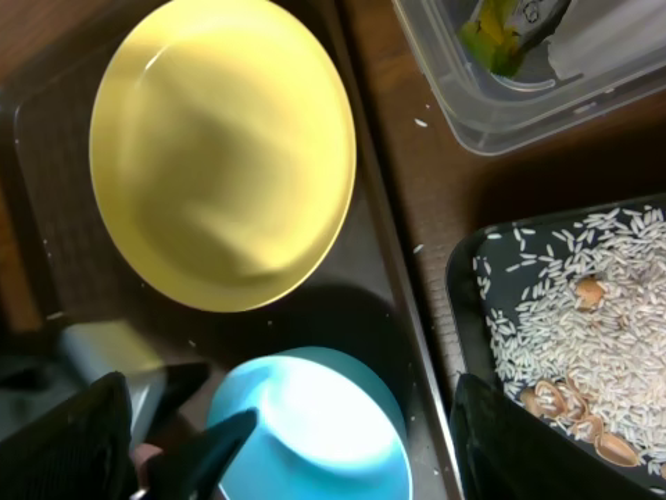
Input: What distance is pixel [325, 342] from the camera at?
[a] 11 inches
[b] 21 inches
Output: a
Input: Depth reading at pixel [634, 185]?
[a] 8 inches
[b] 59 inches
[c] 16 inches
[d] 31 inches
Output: a
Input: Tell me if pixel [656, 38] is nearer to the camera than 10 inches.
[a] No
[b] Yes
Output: b
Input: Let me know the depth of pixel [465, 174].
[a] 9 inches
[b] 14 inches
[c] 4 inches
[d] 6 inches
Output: a
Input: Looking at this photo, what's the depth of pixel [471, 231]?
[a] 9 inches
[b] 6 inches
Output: a
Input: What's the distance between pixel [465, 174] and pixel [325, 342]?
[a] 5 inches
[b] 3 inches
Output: a
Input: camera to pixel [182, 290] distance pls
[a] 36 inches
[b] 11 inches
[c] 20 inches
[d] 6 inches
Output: b
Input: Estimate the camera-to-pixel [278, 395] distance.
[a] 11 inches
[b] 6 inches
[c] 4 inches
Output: a
